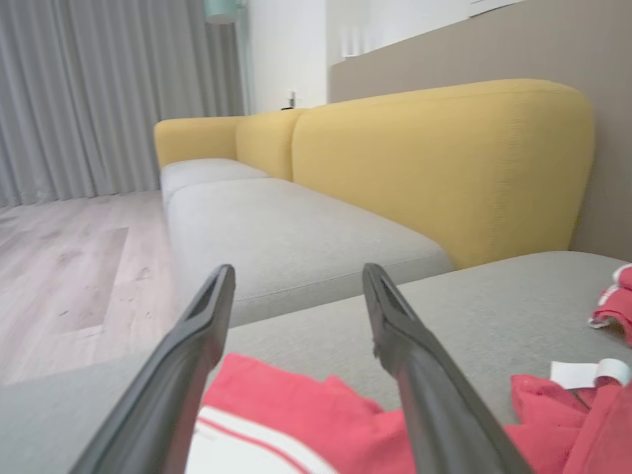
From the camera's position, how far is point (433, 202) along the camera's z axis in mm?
799

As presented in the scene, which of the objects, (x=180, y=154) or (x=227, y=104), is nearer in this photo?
(x=180, y=154)

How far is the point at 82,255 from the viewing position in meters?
1.57

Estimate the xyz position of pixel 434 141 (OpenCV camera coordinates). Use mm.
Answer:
(277, -224, 780)

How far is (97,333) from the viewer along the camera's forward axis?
964 millimetres

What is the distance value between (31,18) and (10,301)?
2.72 m

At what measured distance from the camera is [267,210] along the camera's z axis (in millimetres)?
916

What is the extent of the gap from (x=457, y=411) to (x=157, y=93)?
3.67 m

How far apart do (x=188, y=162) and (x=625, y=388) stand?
2.34 meters

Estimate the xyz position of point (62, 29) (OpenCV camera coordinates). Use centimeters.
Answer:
(-215.0, -177.2, 258.8)

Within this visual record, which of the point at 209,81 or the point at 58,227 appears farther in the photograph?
the point at 209,81

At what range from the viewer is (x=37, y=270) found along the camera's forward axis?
141.0cm

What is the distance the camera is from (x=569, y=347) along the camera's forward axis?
320 millimetres

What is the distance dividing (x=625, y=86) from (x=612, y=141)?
0.375 feet

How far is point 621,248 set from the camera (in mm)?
737

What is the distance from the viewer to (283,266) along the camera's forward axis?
23.40 inches

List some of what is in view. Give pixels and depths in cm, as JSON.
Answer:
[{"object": "garment", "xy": [298, 408], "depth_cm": 19.6}]

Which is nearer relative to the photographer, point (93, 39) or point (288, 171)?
point (288, 171)
